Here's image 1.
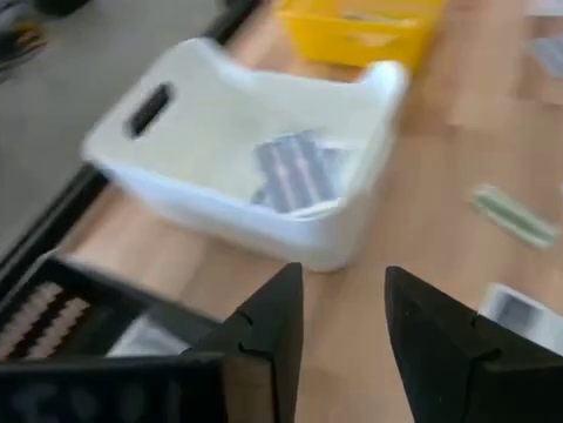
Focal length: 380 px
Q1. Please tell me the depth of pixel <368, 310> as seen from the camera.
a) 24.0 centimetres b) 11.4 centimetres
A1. a

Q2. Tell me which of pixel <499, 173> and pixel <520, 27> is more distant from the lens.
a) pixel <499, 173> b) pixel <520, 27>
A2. b

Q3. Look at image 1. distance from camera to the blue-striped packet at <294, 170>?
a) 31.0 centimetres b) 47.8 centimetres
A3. a

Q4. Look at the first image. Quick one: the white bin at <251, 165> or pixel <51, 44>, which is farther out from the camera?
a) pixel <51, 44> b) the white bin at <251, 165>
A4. a

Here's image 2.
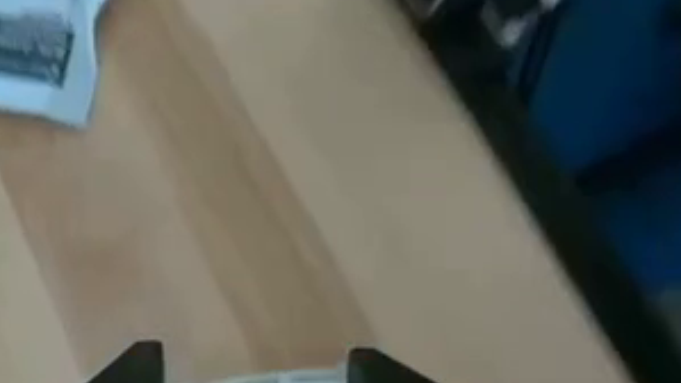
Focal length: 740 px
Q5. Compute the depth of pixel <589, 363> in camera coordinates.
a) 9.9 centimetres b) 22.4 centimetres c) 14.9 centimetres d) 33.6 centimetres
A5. b

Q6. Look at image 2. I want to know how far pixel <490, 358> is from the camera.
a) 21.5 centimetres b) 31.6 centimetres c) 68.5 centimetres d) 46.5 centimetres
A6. a

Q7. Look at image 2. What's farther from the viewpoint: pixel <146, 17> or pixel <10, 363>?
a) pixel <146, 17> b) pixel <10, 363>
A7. a

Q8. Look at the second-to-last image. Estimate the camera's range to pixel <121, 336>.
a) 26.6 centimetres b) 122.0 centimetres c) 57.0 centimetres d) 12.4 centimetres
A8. a

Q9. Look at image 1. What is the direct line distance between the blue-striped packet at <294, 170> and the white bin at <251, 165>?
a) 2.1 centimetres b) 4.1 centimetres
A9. b

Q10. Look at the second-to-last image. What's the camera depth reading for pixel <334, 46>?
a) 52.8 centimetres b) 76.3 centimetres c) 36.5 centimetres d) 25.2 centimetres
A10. c

